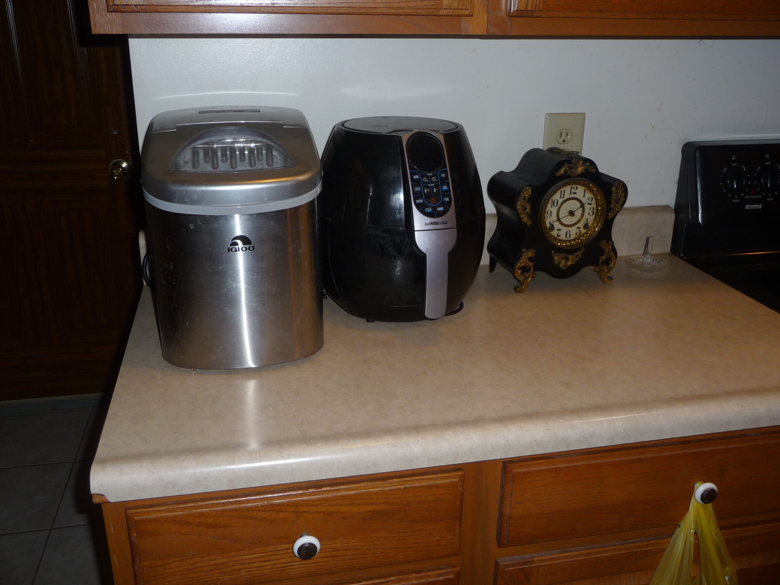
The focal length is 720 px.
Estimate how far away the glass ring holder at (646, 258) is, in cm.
146.8
